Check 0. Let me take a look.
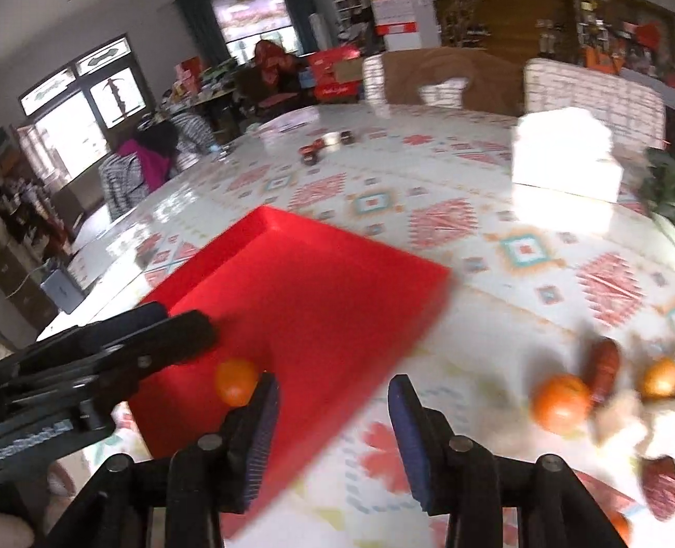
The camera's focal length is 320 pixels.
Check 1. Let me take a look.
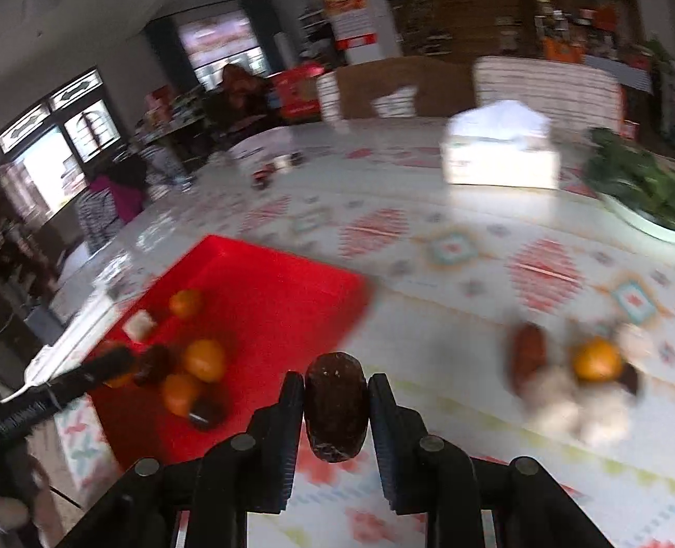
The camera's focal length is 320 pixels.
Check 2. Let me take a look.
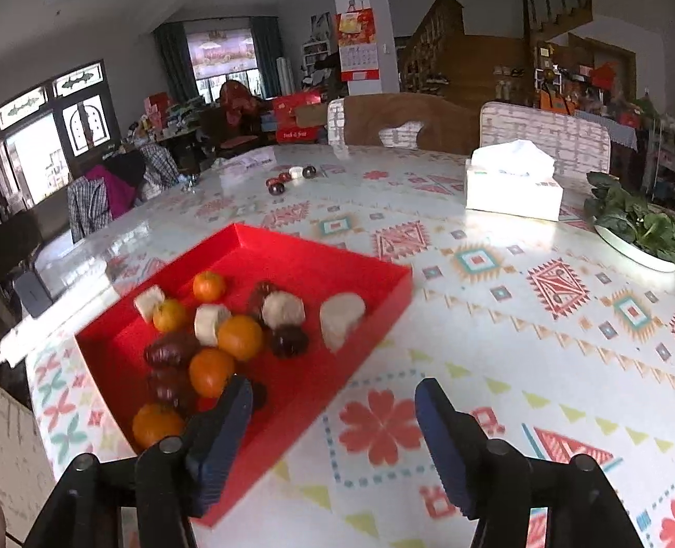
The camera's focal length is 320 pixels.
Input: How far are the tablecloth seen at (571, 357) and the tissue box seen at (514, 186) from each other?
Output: 25.2 cm
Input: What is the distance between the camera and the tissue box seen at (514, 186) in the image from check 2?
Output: 36.2 cm
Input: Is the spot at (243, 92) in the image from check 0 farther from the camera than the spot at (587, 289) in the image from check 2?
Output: Yes
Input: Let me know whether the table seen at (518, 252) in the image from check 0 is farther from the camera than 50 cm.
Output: No
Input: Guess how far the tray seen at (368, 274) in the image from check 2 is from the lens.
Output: 27.9 cm
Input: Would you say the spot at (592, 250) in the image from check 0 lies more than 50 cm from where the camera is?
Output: No
